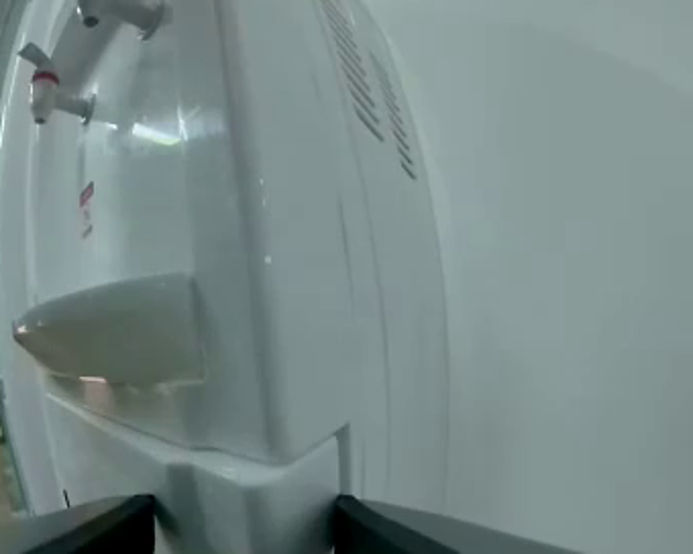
Could you estimate how far the spot at pixel column 249, row 265 is from the camera (centimetres)? Round it. Tell me briefly. The camera is separated from the spot at pixel column 249, row 265 by 7 cm.
Could you estimate how far the spot at pixel column 290, row 357 is from the camera (centimetres)? Round it. Tell me briefly. The camera is separated from the spot at pixel column 290, row 357 by 7 cm.
Could you estimate how far the spot at pixel column 82, row 524 is from the camera (centimetres)? Round it. Tell me briefly. The camera is separated from the spot at pixel column 82, row 524 by 4 cm.
Could you estimate how far the spot at pixel column 170, row 304 is from the camera (centimetres)? Round it. Tell me briefly. The camera is separated from the spot at pixel column 170, row 304 by 8 cm.
Could you estimate how far the spot at pixel column 198, row 257 is from the camera (centimetres)? Round it. Tell me briefly. The camera is separated from the spot at pixel column 198, row 257 by 8 cm.
Could you estimate how far the spot at pixel column 323, row 514 is from the camera (centimetres)? Round it. Tell me briefly. The camera is separated from the spot at pixel column 323, row 514 by 7 cm.
